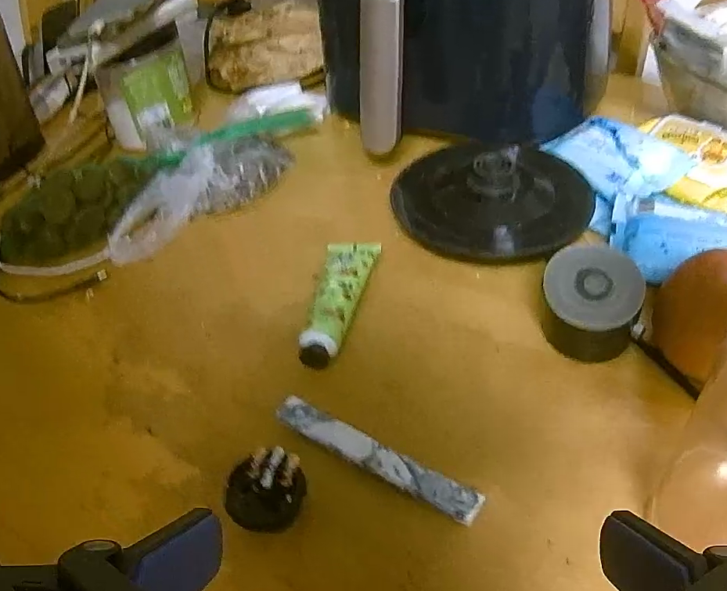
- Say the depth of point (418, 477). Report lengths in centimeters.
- Roughly 26.1 centimeters from the viewpoint.
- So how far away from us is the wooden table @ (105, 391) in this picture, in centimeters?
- Its depth is about 34.3 centimeters.
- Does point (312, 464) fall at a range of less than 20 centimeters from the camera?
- No
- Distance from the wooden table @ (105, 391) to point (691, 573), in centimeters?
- 34.5 centimeters
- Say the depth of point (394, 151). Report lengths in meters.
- I'd say 0.473 meters.
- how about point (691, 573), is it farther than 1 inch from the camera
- Yes
